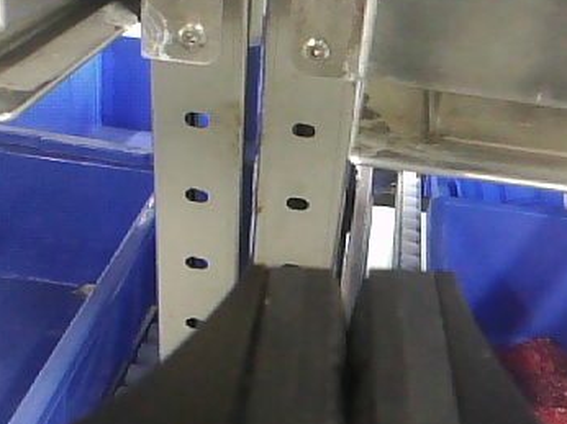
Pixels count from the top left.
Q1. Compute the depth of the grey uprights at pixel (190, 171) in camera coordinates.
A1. About 43.9 cm.

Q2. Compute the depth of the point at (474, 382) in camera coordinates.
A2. About 9.1 cm.

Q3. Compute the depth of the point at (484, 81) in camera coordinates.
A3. About 24.2 cm.

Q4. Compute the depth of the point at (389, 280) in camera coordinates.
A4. About 11.1 cm.

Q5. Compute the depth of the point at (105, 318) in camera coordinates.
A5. About 68.6 cm.

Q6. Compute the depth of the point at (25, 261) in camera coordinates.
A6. About 93.0 cm.

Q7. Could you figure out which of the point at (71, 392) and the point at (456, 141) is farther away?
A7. It would be the point at (71, 392).

